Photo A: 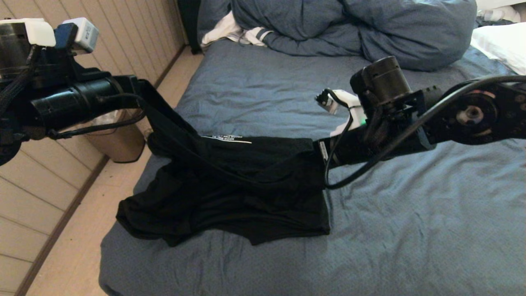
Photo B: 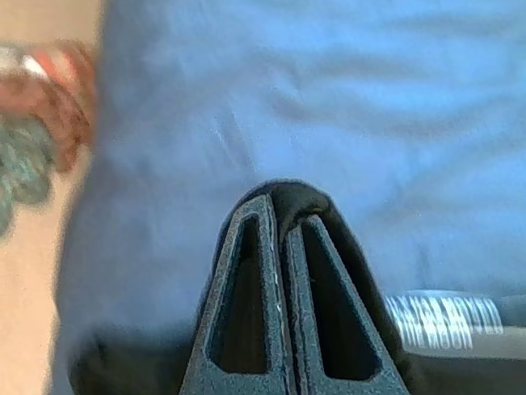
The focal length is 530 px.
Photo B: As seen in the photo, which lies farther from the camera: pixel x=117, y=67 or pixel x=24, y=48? Pixel x=24, y=48, it's more distant.
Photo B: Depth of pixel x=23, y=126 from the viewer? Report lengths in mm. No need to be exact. Approximately 1043mm.
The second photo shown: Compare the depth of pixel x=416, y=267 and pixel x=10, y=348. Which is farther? Pixel x=10, y=348 is deeper.
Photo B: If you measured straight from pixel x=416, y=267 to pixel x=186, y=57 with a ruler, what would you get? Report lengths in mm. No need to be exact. 252mm or so.
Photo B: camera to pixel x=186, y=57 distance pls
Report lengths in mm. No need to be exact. Depth: 448mm.
